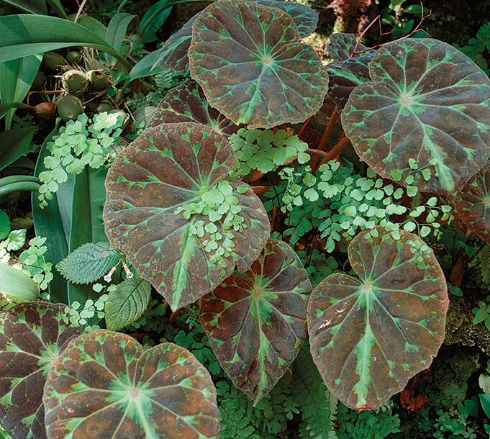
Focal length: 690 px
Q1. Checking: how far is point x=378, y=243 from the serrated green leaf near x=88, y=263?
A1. 234 millimeters.

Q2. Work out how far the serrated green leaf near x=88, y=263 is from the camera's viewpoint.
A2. 566 millimeters.

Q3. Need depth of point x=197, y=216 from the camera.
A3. 510 millimeters.

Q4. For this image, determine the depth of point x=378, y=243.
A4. 520 millimeters.

